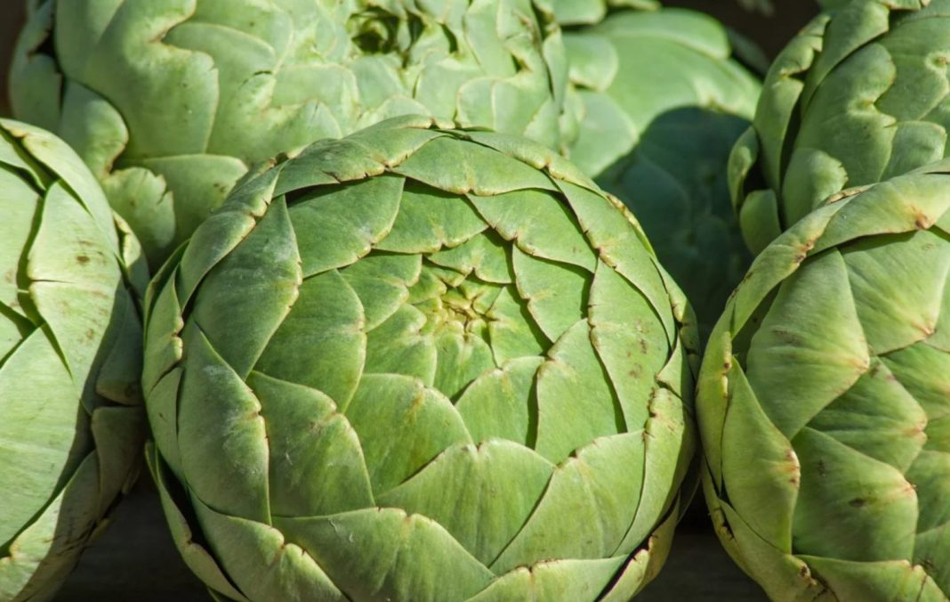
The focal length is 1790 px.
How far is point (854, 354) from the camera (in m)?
0.335
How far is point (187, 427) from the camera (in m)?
0.346
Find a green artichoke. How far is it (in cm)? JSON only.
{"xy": [421, 379], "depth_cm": 33.7}
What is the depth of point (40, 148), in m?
0.384
